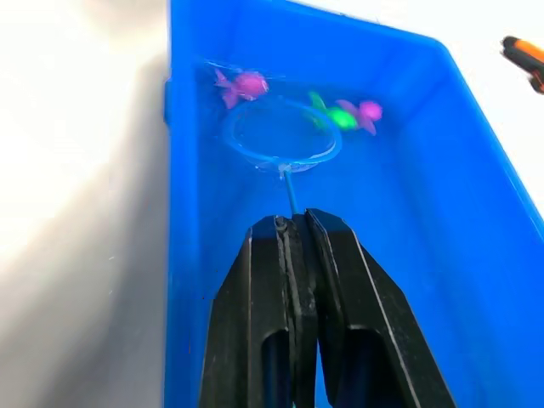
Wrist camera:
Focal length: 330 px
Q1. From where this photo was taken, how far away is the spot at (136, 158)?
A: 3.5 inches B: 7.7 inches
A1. B

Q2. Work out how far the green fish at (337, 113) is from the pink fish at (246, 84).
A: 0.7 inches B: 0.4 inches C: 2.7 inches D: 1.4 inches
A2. C

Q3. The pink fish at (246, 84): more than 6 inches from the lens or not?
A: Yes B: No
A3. A

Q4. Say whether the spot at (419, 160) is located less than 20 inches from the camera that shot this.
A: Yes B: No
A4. A

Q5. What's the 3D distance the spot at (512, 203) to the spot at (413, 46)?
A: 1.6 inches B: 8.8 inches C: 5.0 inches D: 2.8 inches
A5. C

